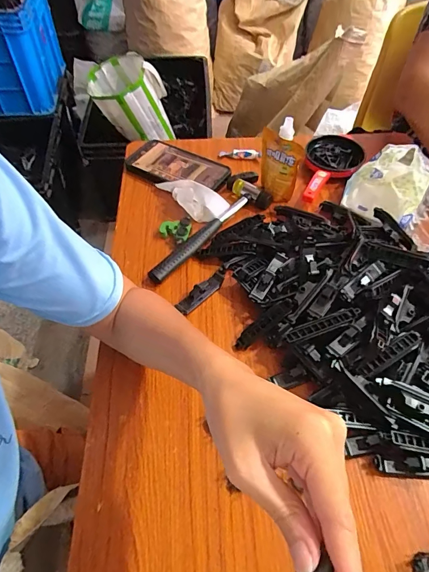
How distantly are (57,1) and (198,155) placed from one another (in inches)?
59.11

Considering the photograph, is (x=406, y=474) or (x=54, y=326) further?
(x=54, y=326)

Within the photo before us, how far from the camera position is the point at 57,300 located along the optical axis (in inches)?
12.71

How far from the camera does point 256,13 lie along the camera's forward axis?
1739mm

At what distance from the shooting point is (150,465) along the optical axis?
35.7 centimetres

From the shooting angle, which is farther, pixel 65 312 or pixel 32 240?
pixel 65 312

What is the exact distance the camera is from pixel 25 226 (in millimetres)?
283

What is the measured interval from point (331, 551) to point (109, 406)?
0.922 feet

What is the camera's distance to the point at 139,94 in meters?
1.12

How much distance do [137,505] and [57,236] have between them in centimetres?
24.5

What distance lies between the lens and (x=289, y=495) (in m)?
0.18

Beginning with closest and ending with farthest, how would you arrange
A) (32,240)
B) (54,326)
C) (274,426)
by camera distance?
(274,426) → (32,240) → (54,326)

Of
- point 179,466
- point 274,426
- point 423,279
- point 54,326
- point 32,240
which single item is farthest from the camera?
point 54,326

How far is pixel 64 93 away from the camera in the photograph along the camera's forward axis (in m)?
1.63

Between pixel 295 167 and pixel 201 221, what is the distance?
15.3 centimetres

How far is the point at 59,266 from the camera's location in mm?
309

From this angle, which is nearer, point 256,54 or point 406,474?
point 406,474

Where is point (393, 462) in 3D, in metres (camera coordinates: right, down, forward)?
(0.168, 0.166, 0.345)

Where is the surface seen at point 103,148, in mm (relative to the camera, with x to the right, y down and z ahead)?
(-342, -424, 1200)

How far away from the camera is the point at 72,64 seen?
1.79 m

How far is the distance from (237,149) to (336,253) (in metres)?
0.28

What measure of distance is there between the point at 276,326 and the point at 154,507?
210 millimetres

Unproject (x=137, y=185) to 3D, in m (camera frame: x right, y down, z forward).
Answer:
(-0.122, -0.158, 0.610)
